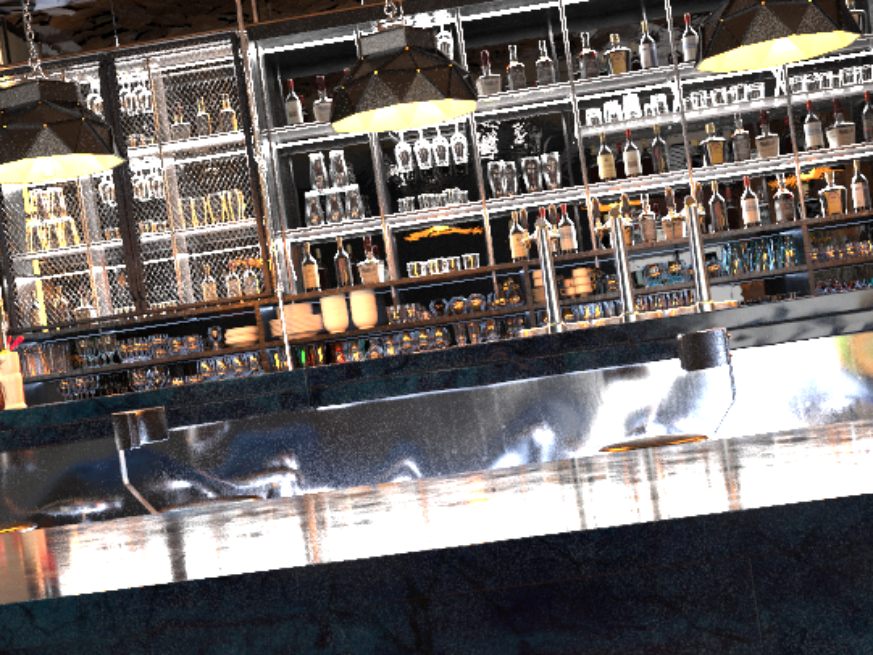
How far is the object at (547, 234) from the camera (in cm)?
804.4
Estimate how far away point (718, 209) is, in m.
7.851
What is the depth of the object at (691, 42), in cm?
791.5
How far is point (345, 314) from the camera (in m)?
7.929
